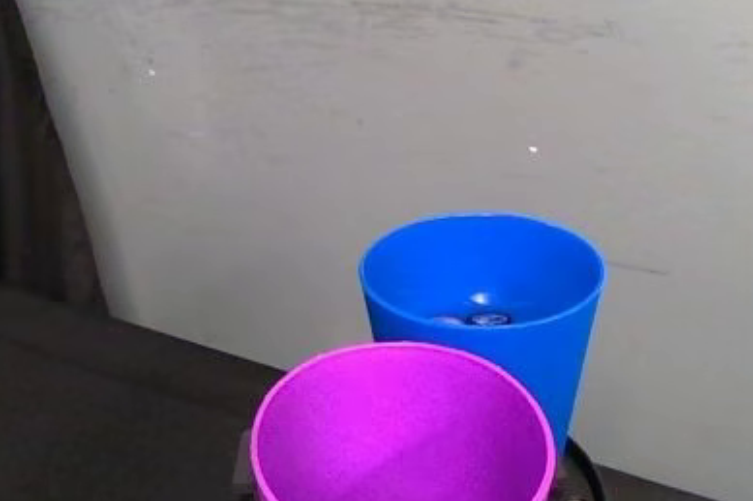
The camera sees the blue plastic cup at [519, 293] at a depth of 22.9 cm.
